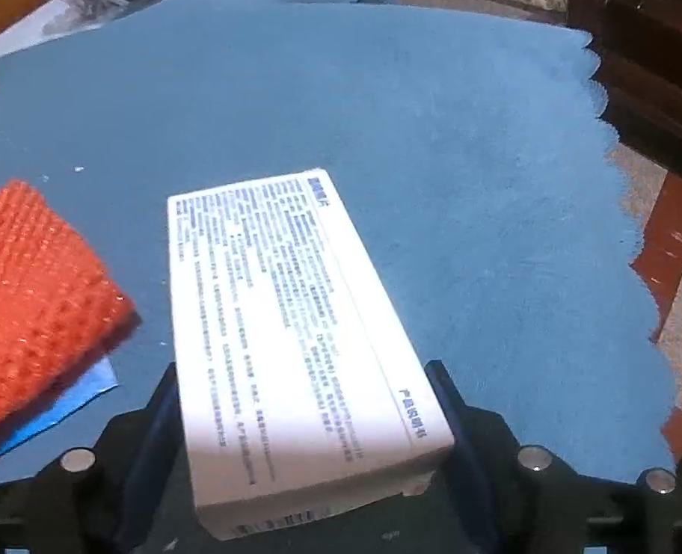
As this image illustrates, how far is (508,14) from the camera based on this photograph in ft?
5.154

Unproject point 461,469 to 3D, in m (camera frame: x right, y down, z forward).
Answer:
(0.024, 0.038, 0.084)

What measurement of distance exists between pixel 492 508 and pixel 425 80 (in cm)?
24.6

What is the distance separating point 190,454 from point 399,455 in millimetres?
43

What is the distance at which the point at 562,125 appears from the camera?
0.226 m

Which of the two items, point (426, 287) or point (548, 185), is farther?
point (548, 185)

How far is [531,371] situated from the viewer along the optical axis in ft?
0.476

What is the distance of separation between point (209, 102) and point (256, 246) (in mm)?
181

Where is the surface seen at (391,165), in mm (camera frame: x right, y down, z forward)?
(24, -52, 213)

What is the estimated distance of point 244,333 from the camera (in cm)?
10.9

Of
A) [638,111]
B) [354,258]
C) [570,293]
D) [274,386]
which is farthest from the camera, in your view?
[638,111]

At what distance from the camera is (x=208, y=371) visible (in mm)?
101

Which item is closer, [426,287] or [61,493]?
[61,493]

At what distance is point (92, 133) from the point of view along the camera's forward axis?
0.265m

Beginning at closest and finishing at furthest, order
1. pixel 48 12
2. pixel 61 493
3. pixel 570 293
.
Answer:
pixel 61 493
pixel 570 293
pixel 48 12

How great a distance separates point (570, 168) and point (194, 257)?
0.600ft

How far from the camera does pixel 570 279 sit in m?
0.167

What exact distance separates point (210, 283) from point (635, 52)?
1.144m

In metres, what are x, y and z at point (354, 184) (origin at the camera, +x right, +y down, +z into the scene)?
(0.006, -0.042, 0.207)

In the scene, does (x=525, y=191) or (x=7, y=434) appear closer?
(x=7, y=434)

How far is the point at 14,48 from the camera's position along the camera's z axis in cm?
48.3

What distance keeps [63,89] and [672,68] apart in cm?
115.2

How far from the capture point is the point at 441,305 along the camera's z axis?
0.164 m
